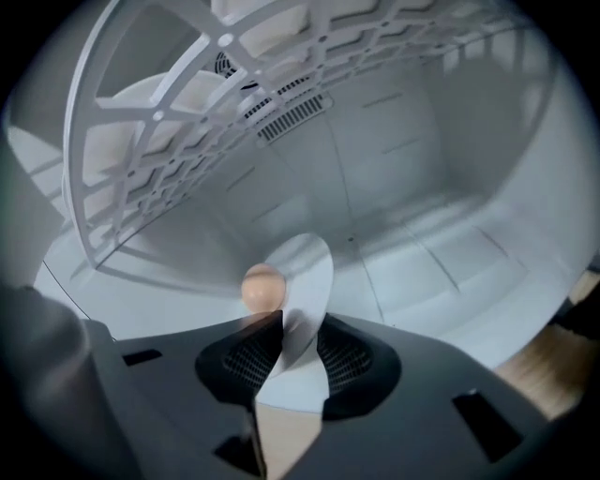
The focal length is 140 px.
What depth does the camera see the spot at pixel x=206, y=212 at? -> 0.194 m
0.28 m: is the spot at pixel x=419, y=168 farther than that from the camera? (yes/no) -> no
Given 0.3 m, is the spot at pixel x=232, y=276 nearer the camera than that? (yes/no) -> yes
